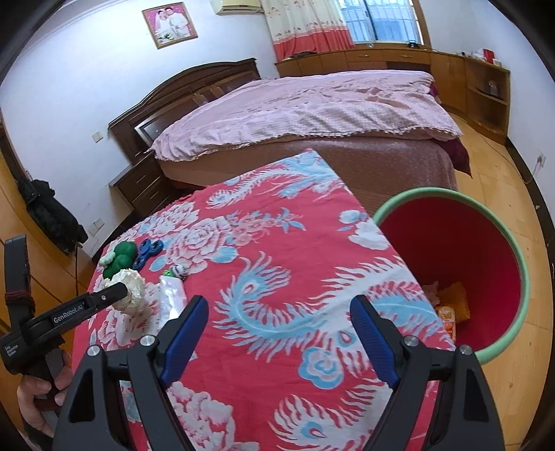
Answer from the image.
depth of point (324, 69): 221.0cm.
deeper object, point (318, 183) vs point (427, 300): Point (318, 183).
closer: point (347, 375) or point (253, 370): Point (347, 375).
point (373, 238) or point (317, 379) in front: Point (317, 379).
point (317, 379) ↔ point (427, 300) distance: 11.2cm.
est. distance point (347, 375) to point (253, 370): 7.7cm.
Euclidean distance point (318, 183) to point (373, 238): 13.3cm.
